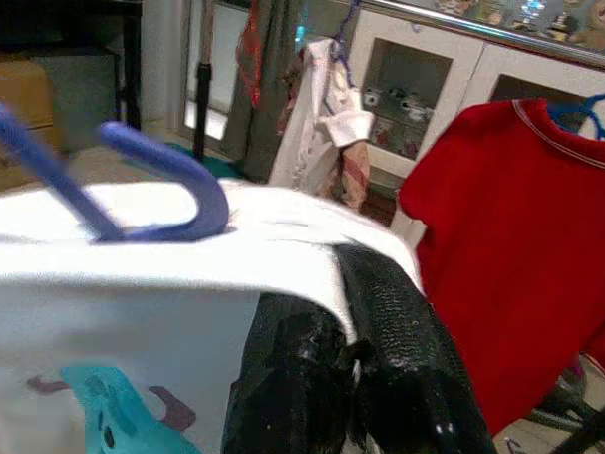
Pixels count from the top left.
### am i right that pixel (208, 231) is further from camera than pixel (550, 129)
No

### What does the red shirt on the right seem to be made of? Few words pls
Some kind of fabric

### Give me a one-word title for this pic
Laundry

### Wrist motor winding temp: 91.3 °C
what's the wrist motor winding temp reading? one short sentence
The wrist motor winding temp reads 91.3 °C.

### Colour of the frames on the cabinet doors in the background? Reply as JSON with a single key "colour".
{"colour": "white"}

